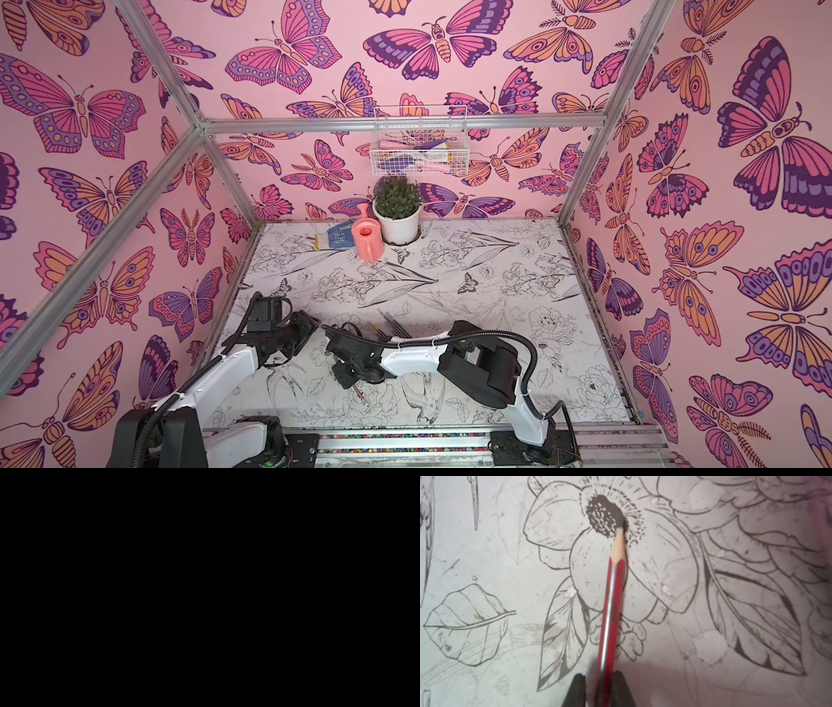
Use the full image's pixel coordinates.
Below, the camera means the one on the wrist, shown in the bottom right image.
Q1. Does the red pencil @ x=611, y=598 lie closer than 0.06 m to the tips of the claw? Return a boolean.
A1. true

